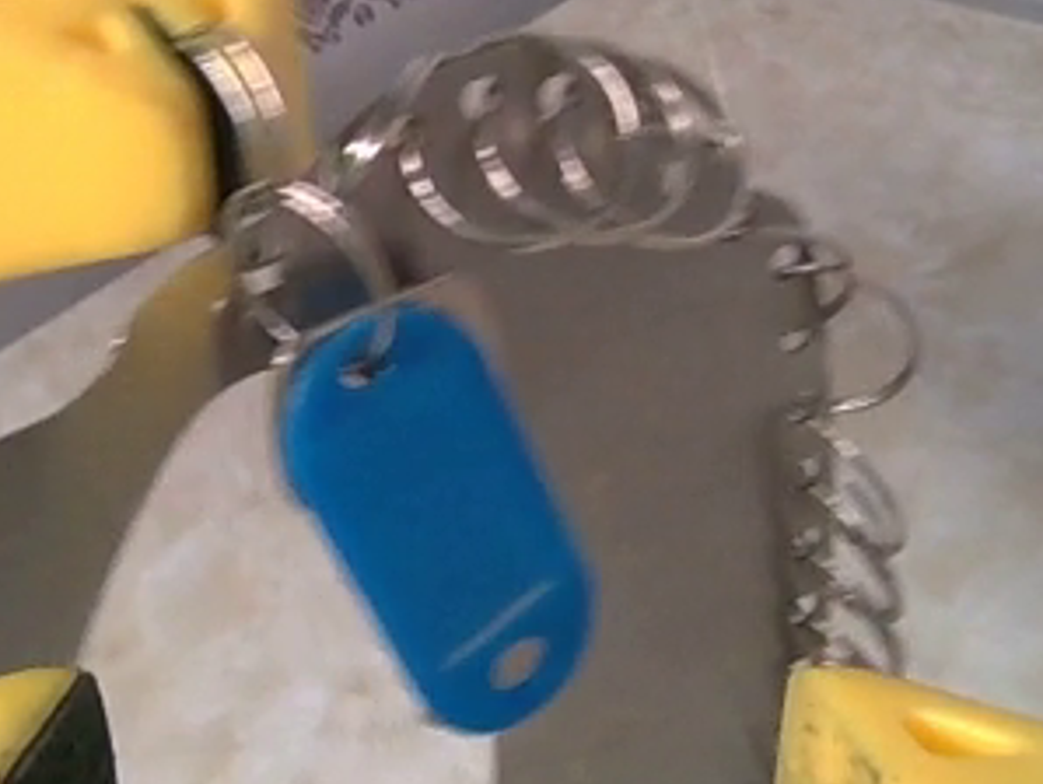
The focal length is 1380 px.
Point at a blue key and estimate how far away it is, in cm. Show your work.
Location: (414, 467)
Endpoints: (345, 570), (539, 465)
Apparent size = sqrt((539 - 345)^2 + (570 - 465)^2) = 221 px
Actual size: about 2.2 cm
Distance from the camera = focal length * actual size / apparent size = 1380 * 2.2 / 221 = 13.7 cm
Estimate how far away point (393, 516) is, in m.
0.13
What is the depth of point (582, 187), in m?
0.15
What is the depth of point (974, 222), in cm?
55.9
